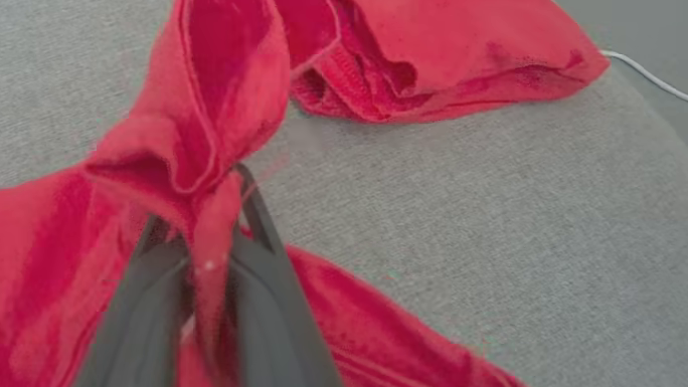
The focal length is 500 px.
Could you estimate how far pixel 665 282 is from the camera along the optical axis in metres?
0.249

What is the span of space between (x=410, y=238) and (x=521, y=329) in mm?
55

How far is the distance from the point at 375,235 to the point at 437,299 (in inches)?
1.38

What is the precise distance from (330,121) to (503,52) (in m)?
0.082

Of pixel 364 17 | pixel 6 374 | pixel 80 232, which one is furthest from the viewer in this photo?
pixel 364 17

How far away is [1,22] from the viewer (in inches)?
9.00

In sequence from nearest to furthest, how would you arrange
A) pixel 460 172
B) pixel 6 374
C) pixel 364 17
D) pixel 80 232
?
pixel 6 374, pixel 80 232, pixel 364 17, pixel 460 172

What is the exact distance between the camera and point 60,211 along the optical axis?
18.5cm

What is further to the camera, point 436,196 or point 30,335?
point 436,196

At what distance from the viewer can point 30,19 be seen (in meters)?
0.232

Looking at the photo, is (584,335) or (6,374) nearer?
(6,374)

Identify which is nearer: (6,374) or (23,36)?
(6,374)

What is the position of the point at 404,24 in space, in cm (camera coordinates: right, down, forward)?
(2.5, -7.3, 22.1)

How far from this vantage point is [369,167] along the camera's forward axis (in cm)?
23.5

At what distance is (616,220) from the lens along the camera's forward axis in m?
0.256

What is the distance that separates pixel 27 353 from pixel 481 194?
20.2 centimetres

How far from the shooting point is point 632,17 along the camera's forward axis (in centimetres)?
87.0

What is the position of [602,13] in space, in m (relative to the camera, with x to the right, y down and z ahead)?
(0.398, -0.285, 0.865)

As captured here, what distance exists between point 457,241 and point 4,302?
18.8cm

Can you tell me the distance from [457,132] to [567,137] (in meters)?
0.056

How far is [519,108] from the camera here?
0.888ft

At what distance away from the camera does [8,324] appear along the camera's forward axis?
0.542ft

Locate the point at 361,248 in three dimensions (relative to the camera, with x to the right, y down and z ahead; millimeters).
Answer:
(7, 23, 219)
